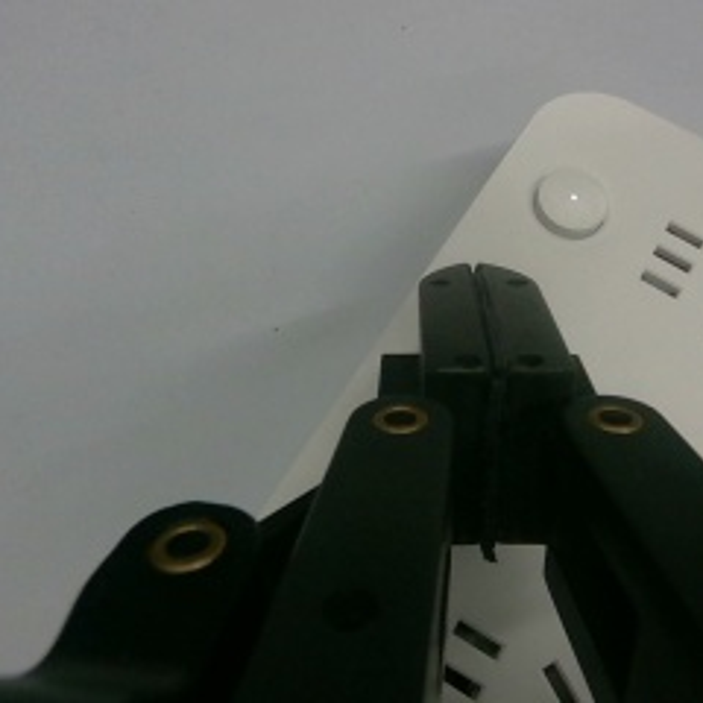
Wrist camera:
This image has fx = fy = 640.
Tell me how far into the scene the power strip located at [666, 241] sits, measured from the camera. Close to 5 in.
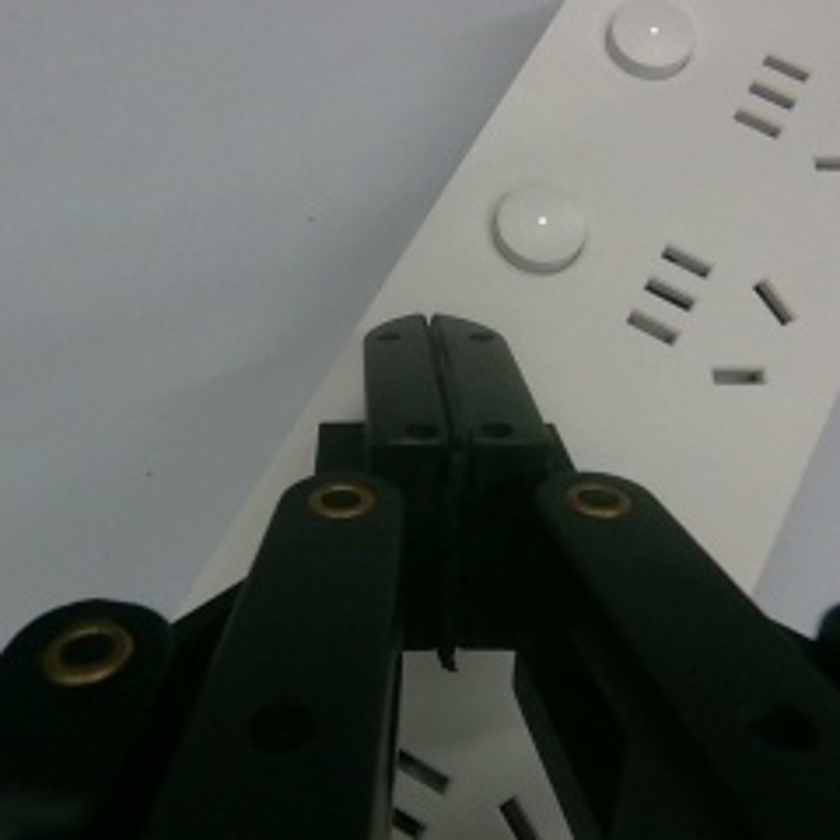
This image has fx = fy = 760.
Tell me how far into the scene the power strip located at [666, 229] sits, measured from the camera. Close to 5 in.
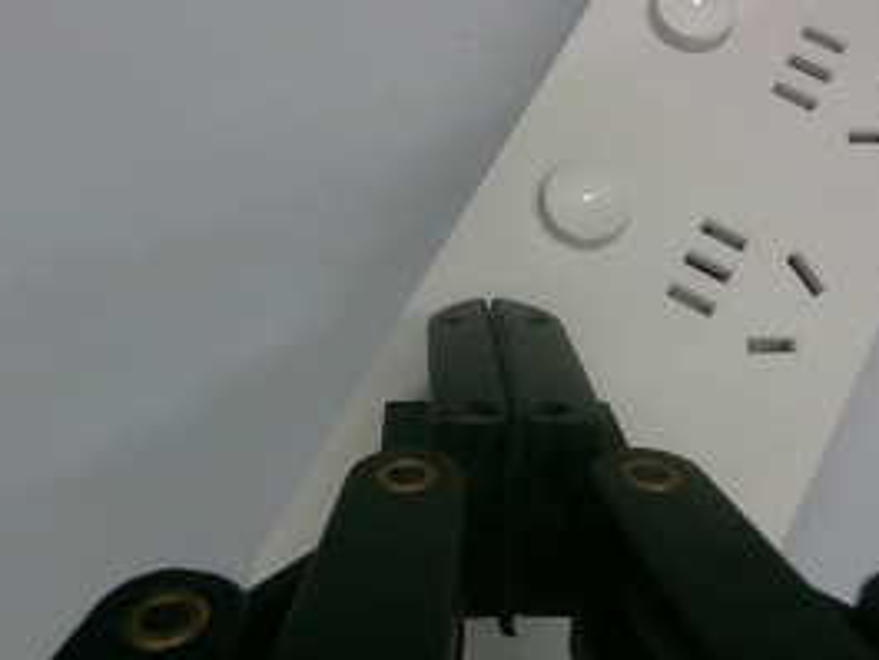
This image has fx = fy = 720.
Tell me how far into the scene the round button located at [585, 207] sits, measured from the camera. Close to 5 in.
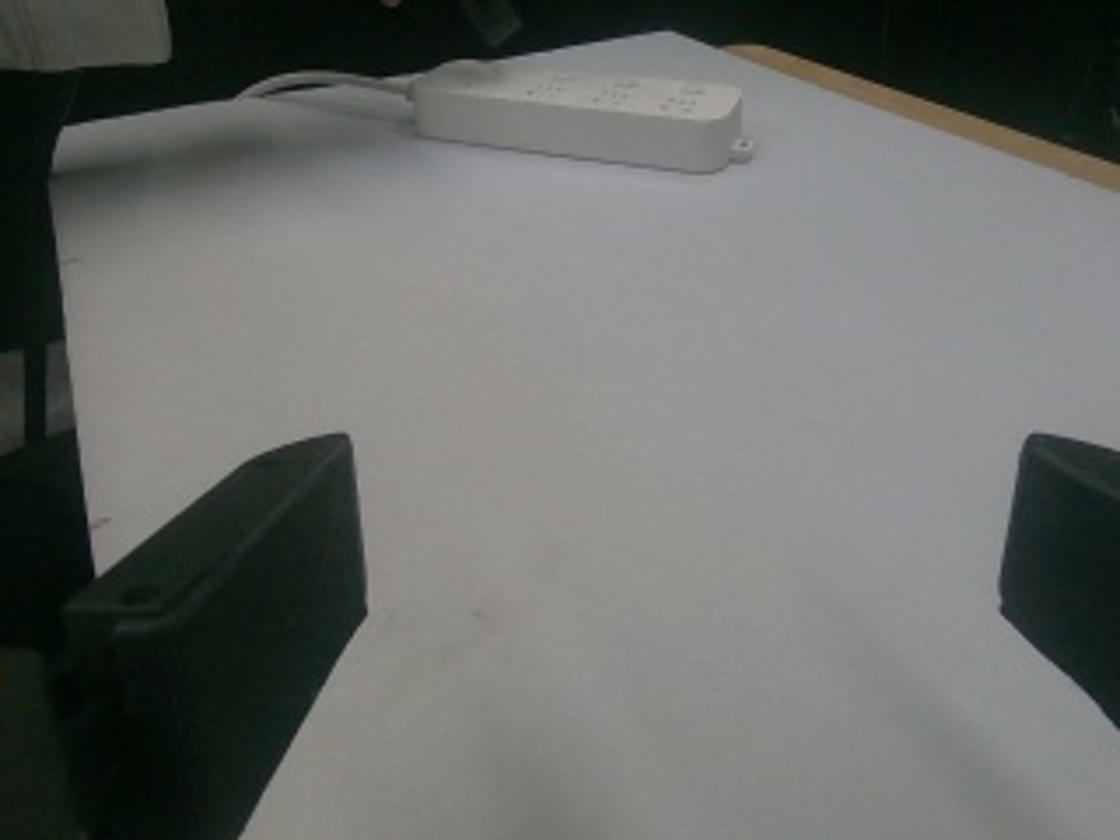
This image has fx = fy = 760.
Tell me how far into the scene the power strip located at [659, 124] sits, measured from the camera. Close to 16 in.
